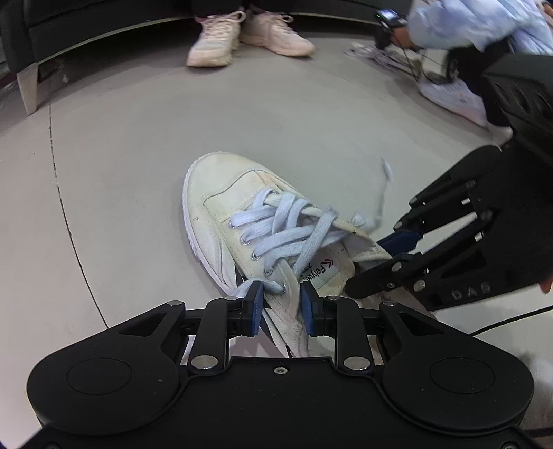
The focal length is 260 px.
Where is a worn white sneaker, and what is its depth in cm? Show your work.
Location: (248, 223)
Edge pixels: (223, 291), (302, 196)
Size in the image = √((302 − 223)² + (291 − 196)²) = 124 px
Actual size ≈ 8.5 cm
Depth = focal length × actual size ÷ size in the image = 260 × 8.5 ÷ 124 = 17.8 cm
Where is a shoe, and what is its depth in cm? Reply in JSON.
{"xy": [268, 30], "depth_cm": 54.3}
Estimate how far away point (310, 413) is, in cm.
4.5
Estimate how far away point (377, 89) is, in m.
0.503
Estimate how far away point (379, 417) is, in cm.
4.2
